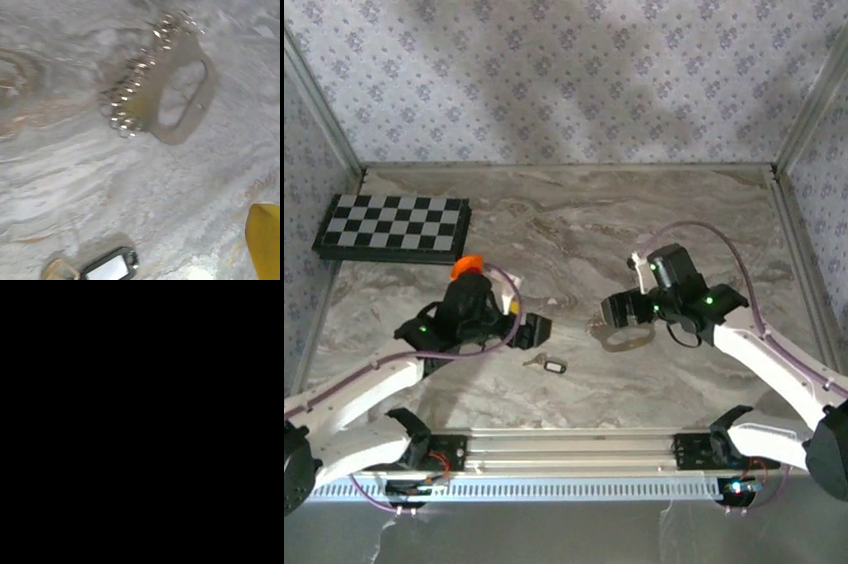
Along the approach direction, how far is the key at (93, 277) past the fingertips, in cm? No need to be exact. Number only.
7

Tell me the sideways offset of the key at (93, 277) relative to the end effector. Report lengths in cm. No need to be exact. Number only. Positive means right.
-1

